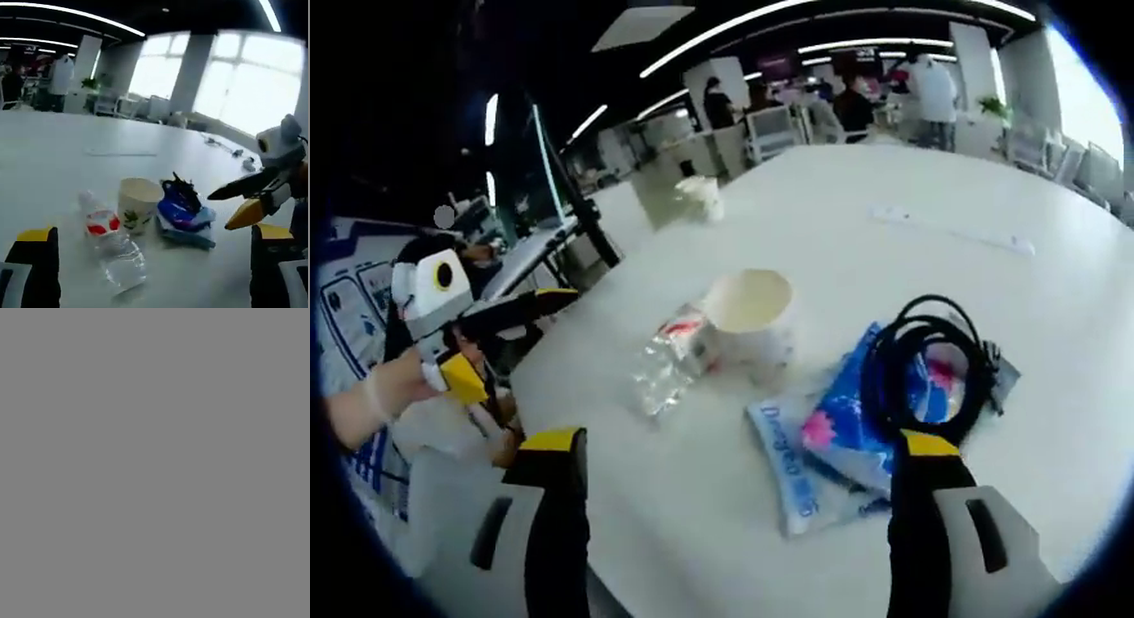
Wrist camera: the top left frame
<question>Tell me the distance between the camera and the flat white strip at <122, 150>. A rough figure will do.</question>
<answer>62 cm.</answer>
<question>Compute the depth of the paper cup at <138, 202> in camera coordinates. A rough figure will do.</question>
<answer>24 cm.</answer>
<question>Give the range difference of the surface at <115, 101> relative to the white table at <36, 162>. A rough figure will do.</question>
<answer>295 cm.</answer>
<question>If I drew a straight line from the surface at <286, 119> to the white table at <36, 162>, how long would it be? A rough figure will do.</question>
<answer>54 cm.</answer>
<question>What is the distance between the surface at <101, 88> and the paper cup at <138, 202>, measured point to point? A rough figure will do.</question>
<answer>342 cm.</answer>
